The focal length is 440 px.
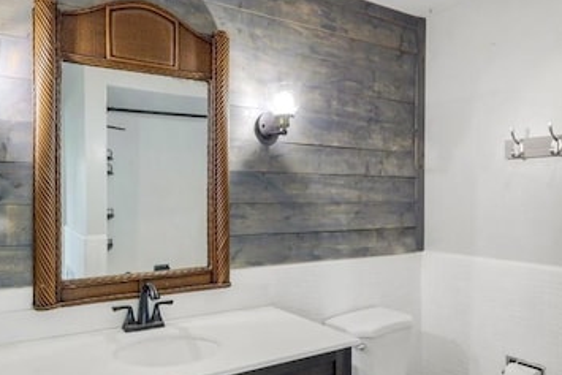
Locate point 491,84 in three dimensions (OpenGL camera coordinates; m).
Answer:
(1.02, 0.51, -2.51)

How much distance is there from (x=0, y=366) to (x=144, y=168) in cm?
86

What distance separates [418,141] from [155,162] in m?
1.65

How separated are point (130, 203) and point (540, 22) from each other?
2.07 m

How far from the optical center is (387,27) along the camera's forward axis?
2610 millimetres

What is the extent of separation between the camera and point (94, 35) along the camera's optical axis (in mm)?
1556

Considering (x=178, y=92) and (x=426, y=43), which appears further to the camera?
(x=426, y=43)

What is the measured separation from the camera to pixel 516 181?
94.6 inches

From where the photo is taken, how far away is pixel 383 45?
2590mm

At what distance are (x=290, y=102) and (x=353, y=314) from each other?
1.10m

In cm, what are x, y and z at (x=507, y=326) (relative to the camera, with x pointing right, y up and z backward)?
(107, -69, -240)

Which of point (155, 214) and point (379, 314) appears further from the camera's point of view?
point (379, 314)

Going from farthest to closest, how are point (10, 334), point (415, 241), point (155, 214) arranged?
1. point (415, 241)
2. point (155, 214)
3. point (10, 334)

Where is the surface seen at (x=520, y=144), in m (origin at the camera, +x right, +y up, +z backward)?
(1.09, 0.20, -2.38)

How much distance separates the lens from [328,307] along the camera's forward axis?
2274 mm

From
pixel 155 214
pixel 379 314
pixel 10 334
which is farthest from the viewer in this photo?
pixel 379 314

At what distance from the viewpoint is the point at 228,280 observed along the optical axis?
1875 mm

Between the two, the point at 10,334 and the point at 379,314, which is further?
the point at 379,314

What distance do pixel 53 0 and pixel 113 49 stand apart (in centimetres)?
26

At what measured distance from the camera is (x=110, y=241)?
5.16 ft

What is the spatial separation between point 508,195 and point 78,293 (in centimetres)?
209

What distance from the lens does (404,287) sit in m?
2.64

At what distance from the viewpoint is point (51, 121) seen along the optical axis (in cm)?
142
